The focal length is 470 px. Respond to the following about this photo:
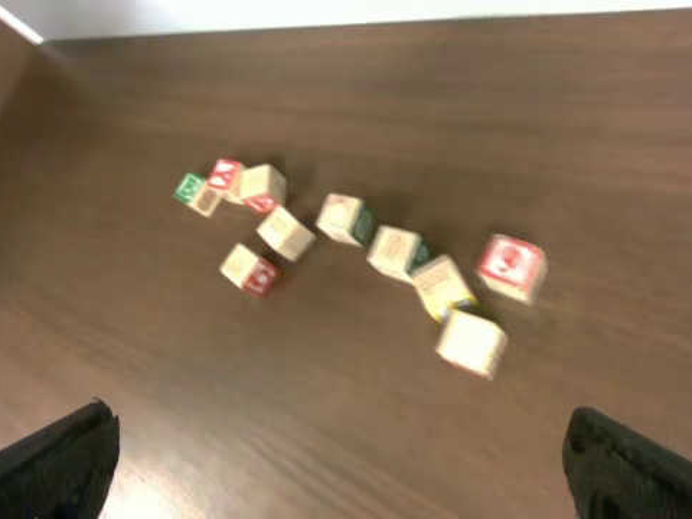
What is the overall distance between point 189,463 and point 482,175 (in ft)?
1.088

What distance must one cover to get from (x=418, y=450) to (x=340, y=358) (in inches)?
3.45

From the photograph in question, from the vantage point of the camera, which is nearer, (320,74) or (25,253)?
(320,74)

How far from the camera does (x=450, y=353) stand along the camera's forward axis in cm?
29.3

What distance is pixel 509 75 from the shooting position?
38.5 cm

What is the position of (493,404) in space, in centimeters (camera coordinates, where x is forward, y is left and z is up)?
(30.1, -9.5, -9.3)

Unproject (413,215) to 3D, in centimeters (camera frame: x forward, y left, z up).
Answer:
(37.7, -5.4, 3.5)

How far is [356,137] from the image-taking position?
433 mm

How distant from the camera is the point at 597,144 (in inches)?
13.08

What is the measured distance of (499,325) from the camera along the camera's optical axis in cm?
31.6

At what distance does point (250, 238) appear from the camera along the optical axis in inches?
17.49

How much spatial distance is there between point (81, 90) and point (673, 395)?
0.820 m

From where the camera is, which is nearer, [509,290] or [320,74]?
[509,290]

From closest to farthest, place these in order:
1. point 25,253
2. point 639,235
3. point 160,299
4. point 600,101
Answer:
point 639,235 < point 600,101 < point 160,299 < point 25,253

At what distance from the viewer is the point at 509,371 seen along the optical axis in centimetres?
30.4

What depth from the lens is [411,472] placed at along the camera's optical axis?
0.307 meters

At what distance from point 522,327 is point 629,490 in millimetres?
244

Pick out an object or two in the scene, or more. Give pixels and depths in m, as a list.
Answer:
- red-trimmed cube (511, 265): 0.295 m
